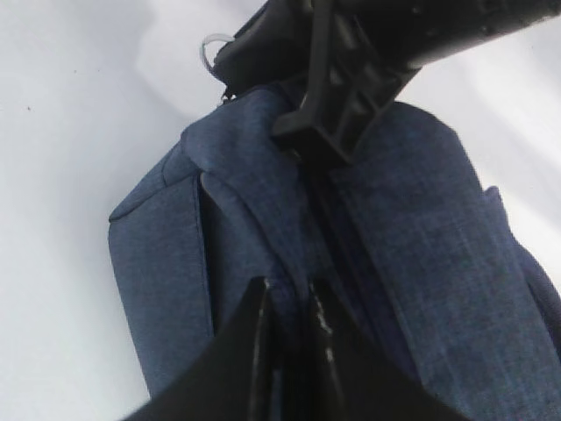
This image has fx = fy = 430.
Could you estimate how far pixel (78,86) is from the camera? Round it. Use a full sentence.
Pixel (78,86) appears at a camera distance of 26 centimetres.
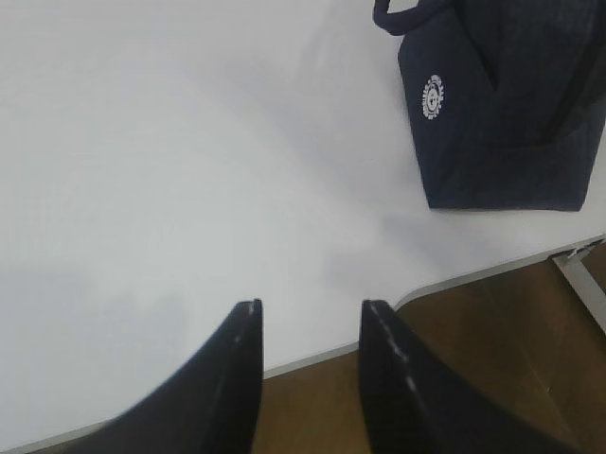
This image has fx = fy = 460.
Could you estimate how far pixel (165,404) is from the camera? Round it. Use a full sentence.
Pixel (165,404) appears at a camera distance of 7 centimetres.
